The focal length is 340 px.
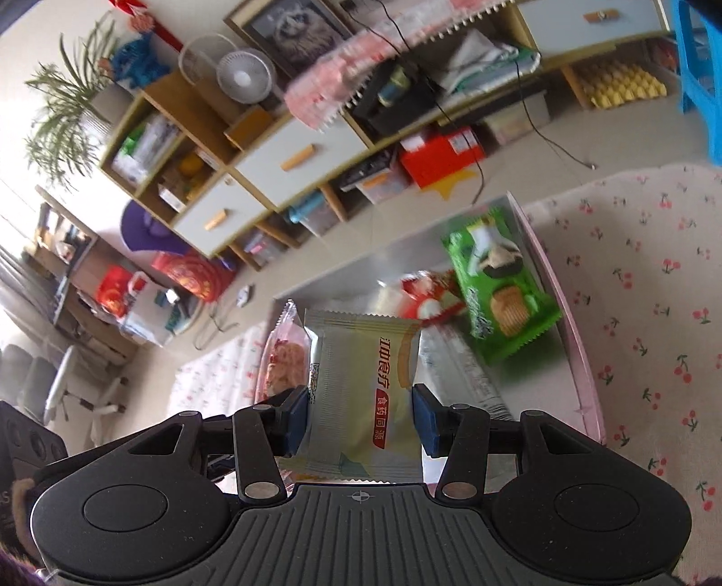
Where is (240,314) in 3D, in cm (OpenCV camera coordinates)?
(-45.9, 1.3, 121.9)

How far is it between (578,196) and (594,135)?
2.238ft

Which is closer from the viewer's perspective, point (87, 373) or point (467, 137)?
point (467, 137)

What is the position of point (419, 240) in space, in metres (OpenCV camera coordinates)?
(0.047, -0.059, 0.272)

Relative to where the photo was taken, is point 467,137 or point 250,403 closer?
point 250,403

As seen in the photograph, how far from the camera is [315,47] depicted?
804mm

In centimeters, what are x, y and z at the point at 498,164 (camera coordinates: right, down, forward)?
(37.1, -39.9, 80.2)

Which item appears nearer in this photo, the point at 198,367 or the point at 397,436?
the point at 397,436

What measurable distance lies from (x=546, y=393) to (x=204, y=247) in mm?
1253

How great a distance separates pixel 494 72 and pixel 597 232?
0.675m

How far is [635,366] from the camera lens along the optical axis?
15.3 centimetres

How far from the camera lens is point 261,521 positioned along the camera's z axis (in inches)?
1.86

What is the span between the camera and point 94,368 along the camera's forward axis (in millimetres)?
1961

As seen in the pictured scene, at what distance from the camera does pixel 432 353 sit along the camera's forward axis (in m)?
0.205

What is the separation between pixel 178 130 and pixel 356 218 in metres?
0.645

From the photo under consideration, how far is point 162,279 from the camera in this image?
156.4 cm

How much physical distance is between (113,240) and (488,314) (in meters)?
2.010

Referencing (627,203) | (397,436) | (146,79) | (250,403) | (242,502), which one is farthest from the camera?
(146,79)

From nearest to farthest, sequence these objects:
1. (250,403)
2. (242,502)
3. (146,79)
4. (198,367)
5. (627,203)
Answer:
(242,502)
(627,203)
(250,403)
(198,367)
(146,79)

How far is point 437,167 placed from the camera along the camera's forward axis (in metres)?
0.882

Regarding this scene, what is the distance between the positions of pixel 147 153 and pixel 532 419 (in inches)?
46.05

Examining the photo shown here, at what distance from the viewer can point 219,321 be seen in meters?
1.311

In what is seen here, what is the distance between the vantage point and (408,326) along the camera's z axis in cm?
14.5
